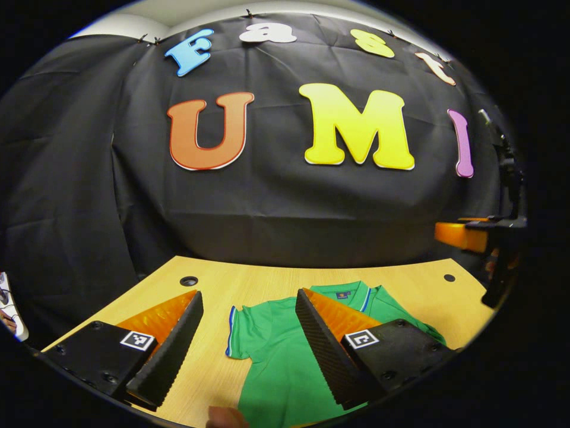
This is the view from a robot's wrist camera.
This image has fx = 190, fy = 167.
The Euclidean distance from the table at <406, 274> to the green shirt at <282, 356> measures 17.2 in.
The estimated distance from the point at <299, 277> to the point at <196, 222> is 13.9 in.
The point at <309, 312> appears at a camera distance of 4.5 in.
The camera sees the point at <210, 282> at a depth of 16.7 in.
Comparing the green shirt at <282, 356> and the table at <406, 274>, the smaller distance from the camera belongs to the green shirt.
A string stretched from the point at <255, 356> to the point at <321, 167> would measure 19.4 in.
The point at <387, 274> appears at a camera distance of 18.6 in.
